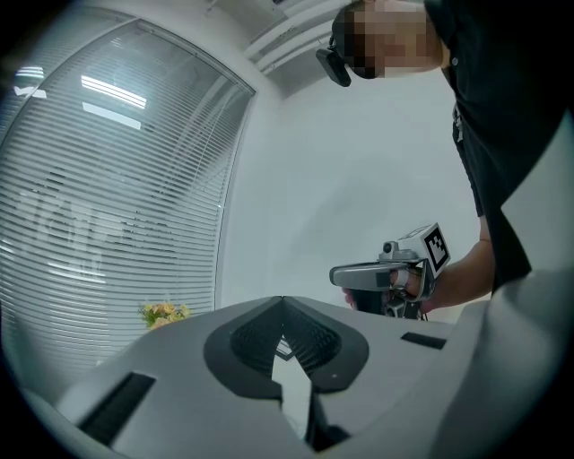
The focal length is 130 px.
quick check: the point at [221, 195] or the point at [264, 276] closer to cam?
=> The point at [221, 195].
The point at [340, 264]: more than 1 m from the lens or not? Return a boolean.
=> false
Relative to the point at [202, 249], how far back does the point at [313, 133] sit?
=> My estimate is 0.223 m.
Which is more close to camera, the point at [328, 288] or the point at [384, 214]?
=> The nearer one is the point at [384, 214].
